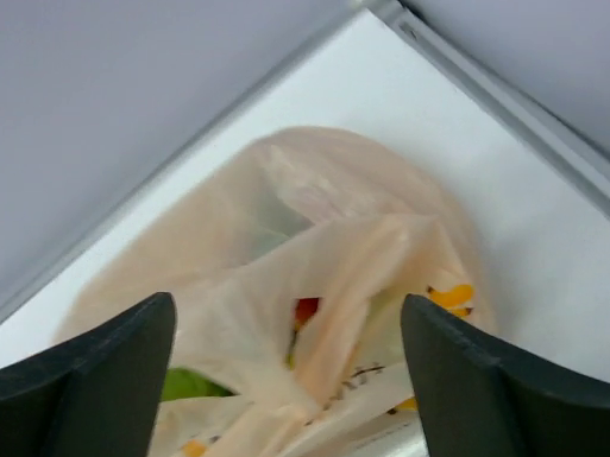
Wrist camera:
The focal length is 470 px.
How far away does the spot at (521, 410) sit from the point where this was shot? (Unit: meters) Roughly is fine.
0.07
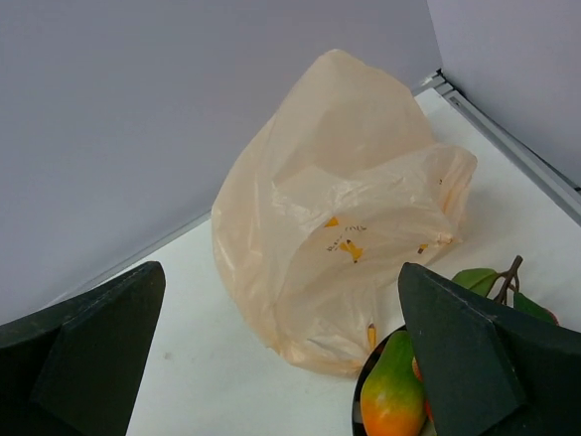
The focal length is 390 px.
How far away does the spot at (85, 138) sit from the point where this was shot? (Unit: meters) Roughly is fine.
0.64
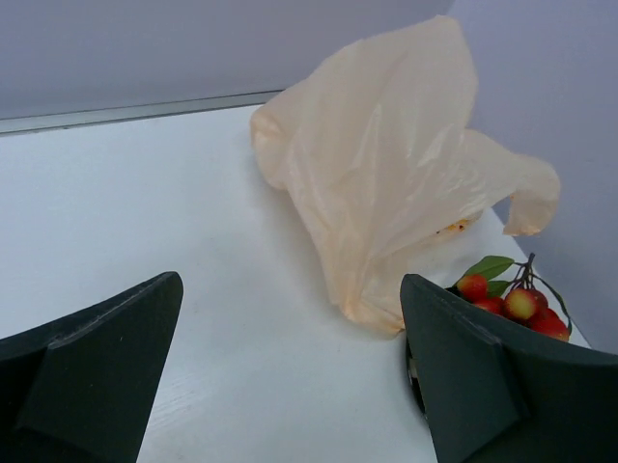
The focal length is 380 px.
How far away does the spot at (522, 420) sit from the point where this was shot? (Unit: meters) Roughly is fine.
0.07
